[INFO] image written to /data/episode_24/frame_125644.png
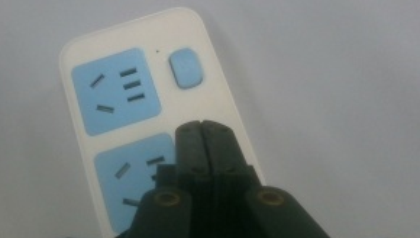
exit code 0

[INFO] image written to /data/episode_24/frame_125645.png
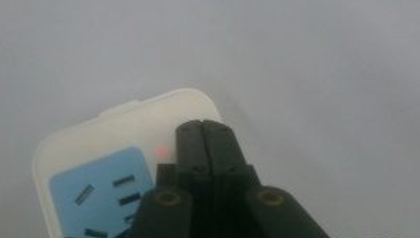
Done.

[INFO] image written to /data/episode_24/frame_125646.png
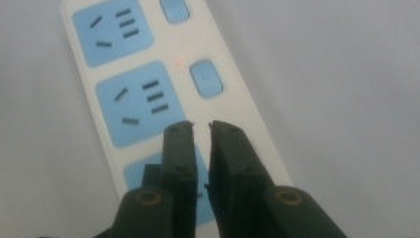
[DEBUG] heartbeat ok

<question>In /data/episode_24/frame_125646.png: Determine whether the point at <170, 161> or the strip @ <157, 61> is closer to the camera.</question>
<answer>point at <170, 161></answer>
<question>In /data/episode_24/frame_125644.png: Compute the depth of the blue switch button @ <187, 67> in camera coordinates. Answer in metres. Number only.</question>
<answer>0.144</answer>
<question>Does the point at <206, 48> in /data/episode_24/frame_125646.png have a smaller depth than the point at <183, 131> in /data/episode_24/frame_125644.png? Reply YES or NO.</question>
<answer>NO.</answer>
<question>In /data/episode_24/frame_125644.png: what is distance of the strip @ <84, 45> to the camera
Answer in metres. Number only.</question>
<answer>0.142</answer>
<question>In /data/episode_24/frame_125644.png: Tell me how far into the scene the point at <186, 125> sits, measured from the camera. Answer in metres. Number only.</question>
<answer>0.131</answer>
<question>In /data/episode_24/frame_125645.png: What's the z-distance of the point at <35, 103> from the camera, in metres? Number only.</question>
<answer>0.138</answer>
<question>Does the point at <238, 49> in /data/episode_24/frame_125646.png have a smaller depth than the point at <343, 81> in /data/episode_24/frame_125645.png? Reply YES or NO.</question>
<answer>NO.</answer>
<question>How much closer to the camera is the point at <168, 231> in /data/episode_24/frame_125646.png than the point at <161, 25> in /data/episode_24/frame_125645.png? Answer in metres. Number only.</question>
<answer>0.096</answer>
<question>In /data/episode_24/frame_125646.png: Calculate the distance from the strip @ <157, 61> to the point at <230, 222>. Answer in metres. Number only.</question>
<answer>0.094</answer>
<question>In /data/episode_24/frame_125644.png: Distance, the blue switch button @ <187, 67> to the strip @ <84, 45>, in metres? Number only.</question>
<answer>0.049</answer>
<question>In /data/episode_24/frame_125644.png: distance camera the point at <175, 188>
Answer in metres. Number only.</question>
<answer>0.078</answer>
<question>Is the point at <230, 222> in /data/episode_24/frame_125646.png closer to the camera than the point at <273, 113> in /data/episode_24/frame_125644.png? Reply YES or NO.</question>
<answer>YES.</answer>
